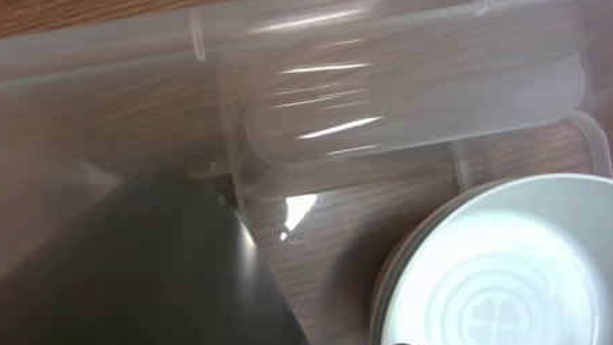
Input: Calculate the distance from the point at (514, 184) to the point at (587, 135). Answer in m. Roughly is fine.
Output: 0.10 meters.
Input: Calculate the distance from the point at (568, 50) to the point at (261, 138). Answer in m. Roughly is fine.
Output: 0.16 meters.
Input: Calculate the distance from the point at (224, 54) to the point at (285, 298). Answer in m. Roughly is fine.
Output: 0.12 meters.
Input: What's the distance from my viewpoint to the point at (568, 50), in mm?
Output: 232 millimeters.
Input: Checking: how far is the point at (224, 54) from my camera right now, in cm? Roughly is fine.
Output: 21 centimeters.
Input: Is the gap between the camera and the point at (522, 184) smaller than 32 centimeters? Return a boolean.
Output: True
